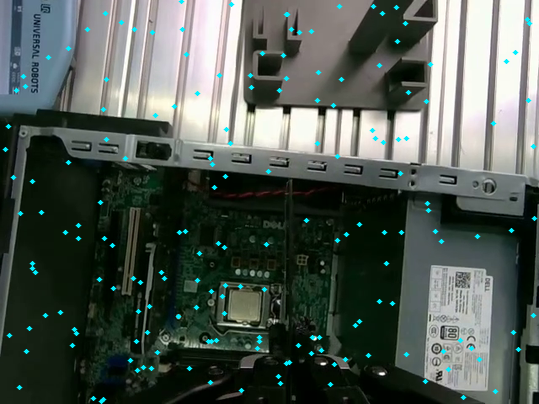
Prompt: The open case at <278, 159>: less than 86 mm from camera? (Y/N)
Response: N

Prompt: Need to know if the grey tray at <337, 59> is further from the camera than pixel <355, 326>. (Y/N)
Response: Y

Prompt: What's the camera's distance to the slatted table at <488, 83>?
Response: 386 mm

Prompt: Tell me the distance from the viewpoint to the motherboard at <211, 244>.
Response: 345 mm

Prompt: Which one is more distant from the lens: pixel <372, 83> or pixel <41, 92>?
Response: Pixel <372, 83>

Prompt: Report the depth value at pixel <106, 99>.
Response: 357 mm

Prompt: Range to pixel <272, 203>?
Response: 349 mm

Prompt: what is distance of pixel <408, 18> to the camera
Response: 335 mm

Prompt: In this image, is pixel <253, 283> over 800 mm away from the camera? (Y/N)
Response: N

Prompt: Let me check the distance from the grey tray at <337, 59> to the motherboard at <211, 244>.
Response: 246 mm

